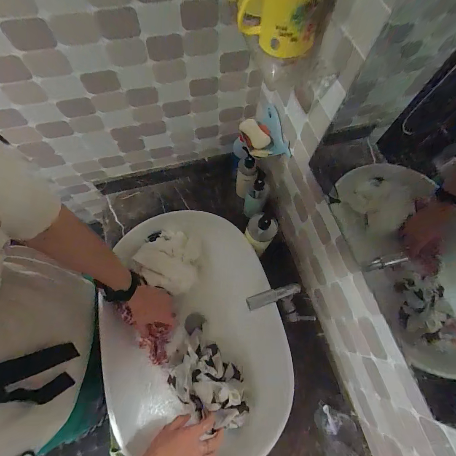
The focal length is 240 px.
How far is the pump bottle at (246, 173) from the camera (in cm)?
75.1
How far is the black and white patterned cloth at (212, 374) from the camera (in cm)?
58.2
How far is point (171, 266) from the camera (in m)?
0.647
